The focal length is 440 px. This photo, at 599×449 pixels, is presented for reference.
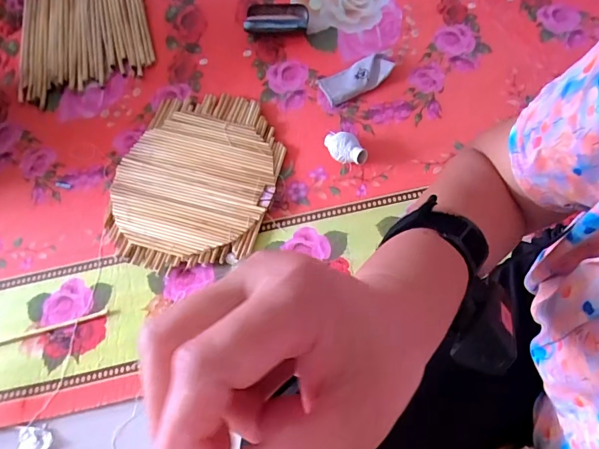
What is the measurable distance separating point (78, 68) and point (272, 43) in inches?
18.68

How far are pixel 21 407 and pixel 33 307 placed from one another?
17.7cm

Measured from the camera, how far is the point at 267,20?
100.4 centimetres

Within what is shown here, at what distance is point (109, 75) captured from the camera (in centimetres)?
108.0

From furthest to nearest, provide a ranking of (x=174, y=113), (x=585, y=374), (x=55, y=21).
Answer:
(x=55, y=21), (x=174, y=113), (x=585, y=374)

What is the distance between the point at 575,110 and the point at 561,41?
0.951 m

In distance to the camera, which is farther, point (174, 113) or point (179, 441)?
point (174, 113)

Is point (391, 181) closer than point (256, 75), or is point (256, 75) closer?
point (391, 181)

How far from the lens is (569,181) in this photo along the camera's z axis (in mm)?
265

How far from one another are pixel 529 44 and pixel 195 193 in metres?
0.822

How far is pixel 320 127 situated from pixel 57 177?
0.572m

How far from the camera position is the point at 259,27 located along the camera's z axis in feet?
3.290

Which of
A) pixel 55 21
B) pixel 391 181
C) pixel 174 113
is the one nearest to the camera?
pixel 391 181

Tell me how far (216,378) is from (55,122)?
1101 mm

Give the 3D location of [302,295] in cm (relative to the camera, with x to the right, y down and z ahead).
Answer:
(0.1, 2.3, 14.3)

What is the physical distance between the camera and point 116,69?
1.085 meters

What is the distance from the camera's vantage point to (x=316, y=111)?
0.971 meters

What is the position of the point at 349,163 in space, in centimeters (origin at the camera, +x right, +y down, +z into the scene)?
(10.3, -12.4, 88.4)

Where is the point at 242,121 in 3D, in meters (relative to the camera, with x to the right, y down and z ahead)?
(-0.122, -0.226, 0.982)

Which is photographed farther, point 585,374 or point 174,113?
point 174,113

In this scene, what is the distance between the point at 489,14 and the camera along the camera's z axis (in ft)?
3.405

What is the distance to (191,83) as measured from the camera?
1026 millimetres

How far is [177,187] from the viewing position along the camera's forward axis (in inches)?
36.19
